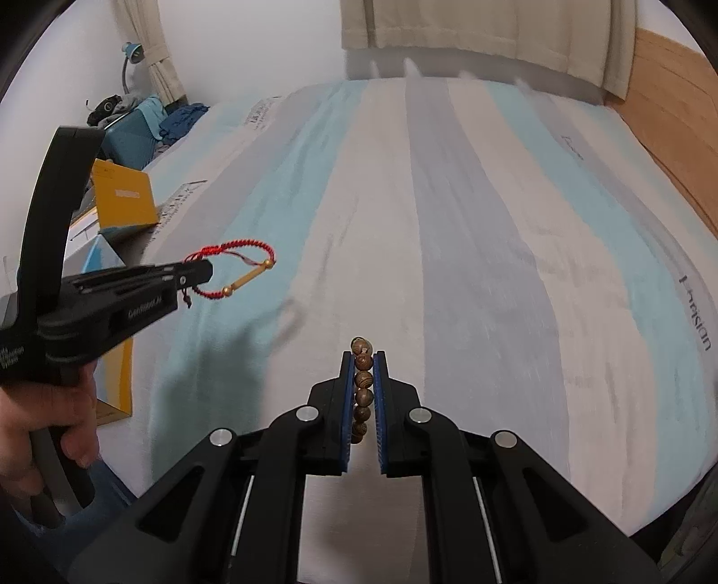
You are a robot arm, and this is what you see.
The surface at (x=442, y=134) is further than the surface at (x=432, y=248) by how much?
23.5 centimetres
Which object, the surface at (x=357, y=499) or the surface at (x=502, y=409), has more distance to the camera?
the surface at (x=502, y=409)
depth check: the surface at (x=589, y=214) vs the surface at (x=511, y=379), which is farther
the surface at (x=589, y=214)
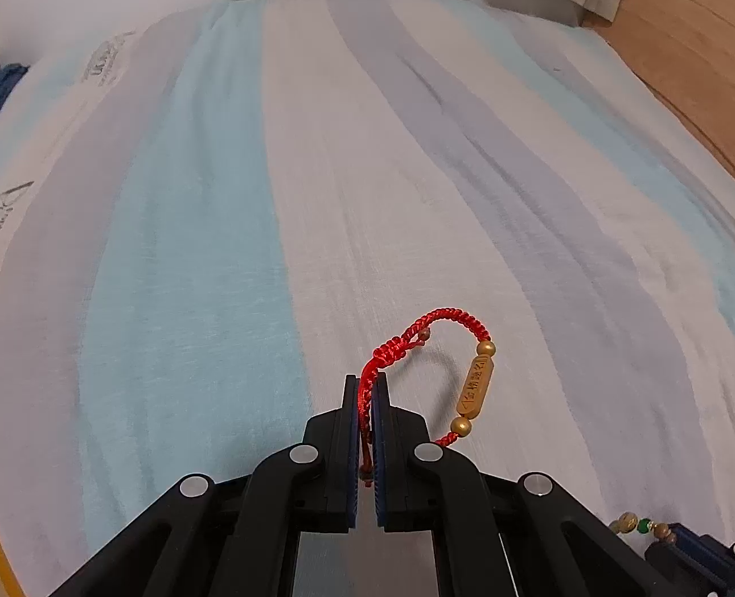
Which object, the surface at (x=378, y=563) or the surface at (x=353, y=105), has more distance to the camera?
the surface at (x=353, y=105)
depth check: the surface at (x=232, y=286) vs the surface at (x=418, y=34), which is farther
the surface at (x=418, y=34)
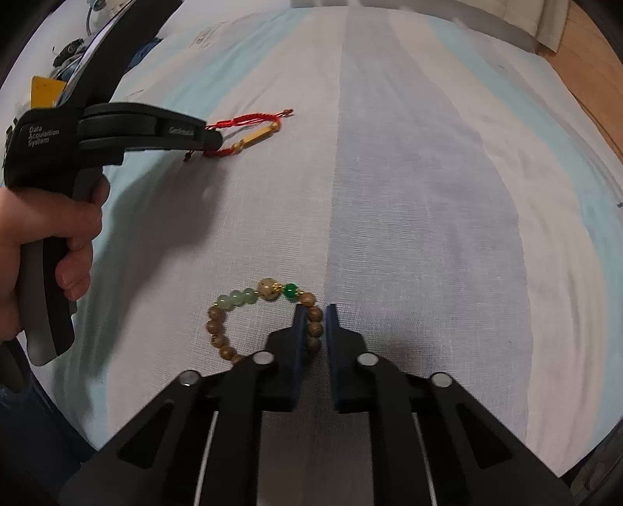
Which object, the surface at (x=487, y=348) or the surface at (x=415, y=204), has more distance to the camera?
the surface at (x=415, y=204)
depth check: the surface at (x=501, y=141) vs the surface at (x=416, y=255), which is farther
the surface at (x=501, y=141)
